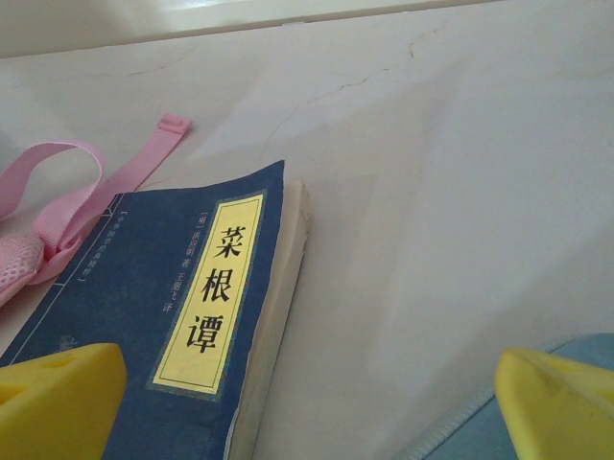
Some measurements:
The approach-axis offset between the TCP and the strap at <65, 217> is 12.8 cm.
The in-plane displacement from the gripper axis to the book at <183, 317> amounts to 5.6 cm to the left and 3.7 cm down.
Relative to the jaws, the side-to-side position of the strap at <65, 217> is 14.3 cm to the left.
